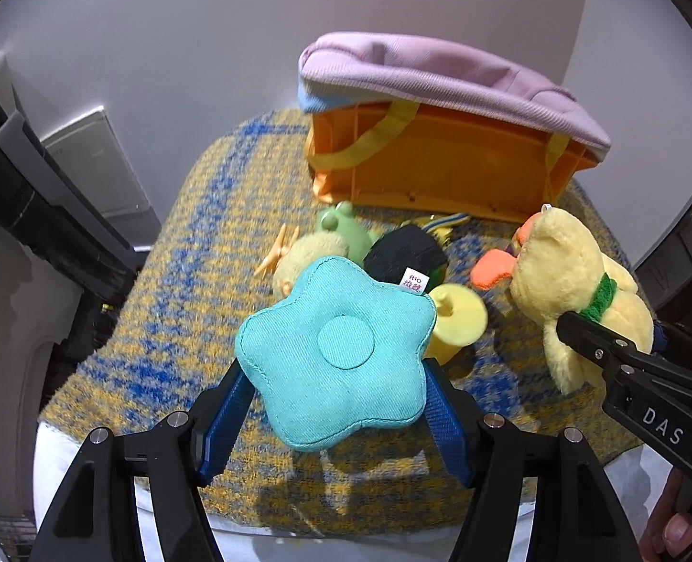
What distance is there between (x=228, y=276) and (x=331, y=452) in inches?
6.61

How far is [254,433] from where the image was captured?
0.174 m

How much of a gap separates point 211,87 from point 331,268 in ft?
1.675

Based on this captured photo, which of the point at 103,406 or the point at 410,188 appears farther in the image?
the point at 410,188

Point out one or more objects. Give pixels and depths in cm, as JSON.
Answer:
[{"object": "blue-and-yellow woven cloth", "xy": [185, 297], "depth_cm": 23.0}, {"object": "teal star cushion", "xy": [339, 350], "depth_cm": 10.1}]

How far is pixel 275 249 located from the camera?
21.6 cm

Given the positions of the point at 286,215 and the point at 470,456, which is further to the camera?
the point at 286,215

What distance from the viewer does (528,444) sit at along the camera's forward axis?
0.206 ft

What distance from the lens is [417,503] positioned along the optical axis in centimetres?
14.8

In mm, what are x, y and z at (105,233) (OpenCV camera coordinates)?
(-549, -114, 500)

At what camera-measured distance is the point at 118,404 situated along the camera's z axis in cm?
17.1

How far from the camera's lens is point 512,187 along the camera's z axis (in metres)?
0.265

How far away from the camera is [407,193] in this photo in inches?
11.54

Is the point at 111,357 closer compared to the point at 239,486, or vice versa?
the point at 239,486

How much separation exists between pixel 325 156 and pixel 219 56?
34.9cm

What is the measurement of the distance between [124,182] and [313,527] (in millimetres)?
794

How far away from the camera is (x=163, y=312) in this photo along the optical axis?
0.220 metres

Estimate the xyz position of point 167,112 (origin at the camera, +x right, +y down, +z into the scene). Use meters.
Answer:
(-0.352, -0.339, 0.433)
